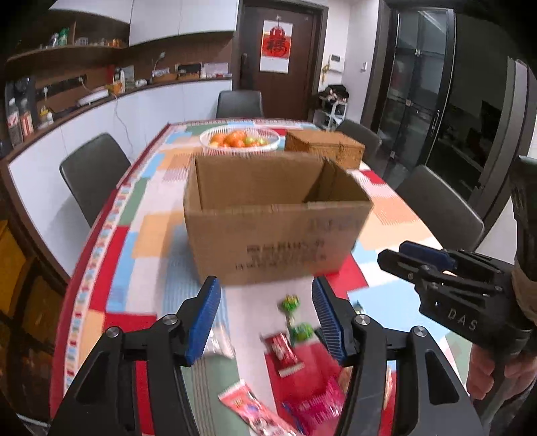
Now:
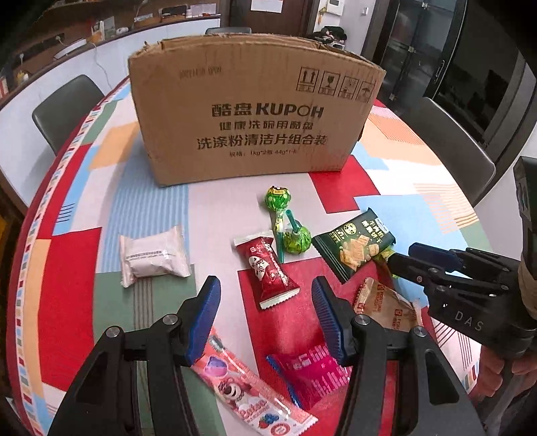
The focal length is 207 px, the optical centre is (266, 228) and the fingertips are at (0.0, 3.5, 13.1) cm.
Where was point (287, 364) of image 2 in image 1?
[296, 408]
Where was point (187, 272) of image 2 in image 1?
[231, 354]
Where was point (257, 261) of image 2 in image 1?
[277, 347]
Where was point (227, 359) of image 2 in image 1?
[258, 405]
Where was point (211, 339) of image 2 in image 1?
[249, 395]
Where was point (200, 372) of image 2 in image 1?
[241, 413]
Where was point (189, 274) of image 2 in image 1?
[232, 355]
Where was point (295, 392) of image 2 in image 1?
[301, 424]
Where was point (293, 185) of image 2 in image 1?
[302, 288]
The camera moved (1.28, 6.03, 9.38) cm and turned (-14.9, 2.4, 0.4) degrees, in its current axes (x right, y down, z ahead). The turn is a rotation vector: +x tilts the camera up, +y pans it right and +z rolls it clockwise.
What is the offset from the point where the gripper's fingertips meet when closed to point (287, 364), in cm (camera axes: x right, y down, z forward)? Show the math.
Match in image 1: (296, 408)
Lens distortion: too large to triangulate
Depth by eye ≈ 12.2 cm
Right of the camera ≈ 1.5 cm
Down from the camera ≈ 9.6 cm
From the fingertips = (right, down, depth) − fingertips = (1.5, 9.6, 12.2) − (0.0, 3.5, 13.1) = (1.5, 6.1, -0.9) cm
Would the fingertips close on that exact spot? no
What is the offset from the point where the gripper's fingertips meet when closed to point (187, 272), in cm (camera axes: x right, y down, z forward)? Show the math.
Match in image 1: (231, 354)
Lens distortion: large, but it mostly cancels out here
Without the rotation = (231, 354) rotated by (14.9, -2.4, -0.4) degrees = (227, 290)
Disparity in x = 227 − 187 = 40 px
Pixels from centre = 227 − 266 = -39 px
Depth = (focal length × move right − pixels from centre × move ahead) ÷ disparity = (207 × 1.28 − (-39) × 9.38) ÷ 40 = (264.96 − (-365.82)) ÷ 40 = 630.78 ÷ 40 = 15.8 cm
Right of the camera ≈ -6.4 cm
Down from the camera ≈ 3.7 cm
From the fingertips = (right, down, depth) − fingertips = (-6.4, 3.7, 15.8) − (0.0, 3.5, 13.1) = (-6.4, 0.2, 2.7) cm
Would the fingertips close on that exact spot? no
